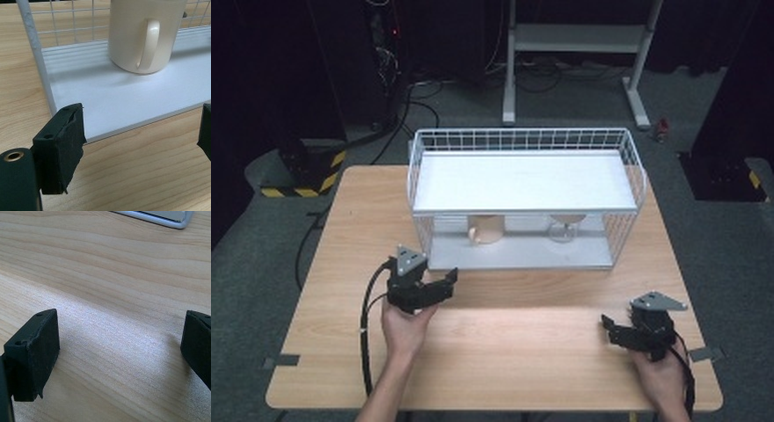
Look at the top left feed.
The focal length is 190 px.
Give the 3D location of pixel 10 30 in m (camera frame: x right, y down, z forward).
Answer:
(-0.148, -0.118, 0.313)

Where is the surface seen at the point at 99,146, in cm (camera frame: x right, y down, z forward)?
(-0.5, 4.1, 19.3)

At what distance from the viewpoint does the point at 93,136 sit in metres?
0.183

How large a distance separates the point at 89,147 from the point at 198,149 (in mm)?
115

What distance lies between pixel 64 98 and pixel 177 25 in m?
0.147

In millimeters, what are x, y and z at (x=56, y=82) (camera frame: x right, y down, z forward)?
(-55, -26, 225)

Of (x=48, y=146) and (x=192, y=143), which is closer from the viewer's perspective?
(x=48, y=146)

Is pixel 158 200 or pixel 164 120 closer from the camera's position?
pixel 158 200

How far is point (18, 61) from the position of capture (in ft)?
0.874

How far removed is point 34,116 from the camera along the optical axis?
21.2 cm

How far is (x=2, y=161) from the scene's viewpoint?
0.217ft

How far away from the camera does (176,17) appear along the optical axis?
7.41 inches

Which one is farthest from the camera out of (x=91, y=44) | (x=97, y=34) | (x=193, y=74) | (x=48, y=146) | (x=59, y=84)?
(x=97, y=34)

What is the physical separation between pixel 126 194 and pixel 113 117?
0.074m

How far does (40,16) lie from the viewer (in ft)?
1.134

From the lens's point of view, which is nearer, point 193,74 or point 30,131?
point 30,131

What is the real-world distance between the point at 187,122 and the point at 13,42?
0.881 feet

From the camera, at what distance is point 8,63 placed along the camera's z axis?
0.264 m

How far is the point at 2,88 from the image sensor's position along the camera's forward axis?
0.773 feet

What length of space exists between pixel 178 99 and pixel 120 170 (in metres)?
0.106

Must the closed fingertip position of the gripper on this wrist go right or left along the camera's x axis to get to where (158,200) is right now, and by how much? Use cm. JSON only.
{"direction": "right", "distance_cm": 2.6}

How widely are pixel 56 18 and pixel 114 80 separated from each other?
0.191 metres

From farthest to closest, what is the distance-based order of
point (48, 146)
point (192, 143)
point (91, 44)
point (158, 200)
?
point (91, 44) → point (192, 143) → point (158, 200) → point (48, 146)

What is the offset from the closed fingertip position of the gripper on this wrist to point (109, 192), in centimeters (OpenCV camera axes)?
(-1.7, 6.9, 5.4)

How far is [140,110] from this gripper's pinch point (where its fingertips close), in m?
0.095

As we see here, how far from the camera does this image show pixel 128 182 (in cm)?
17.2

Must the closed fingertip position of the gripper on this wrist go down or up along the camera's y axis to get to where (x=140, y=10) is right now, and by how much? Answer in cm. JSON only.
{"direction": "up", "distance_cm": 9.8}
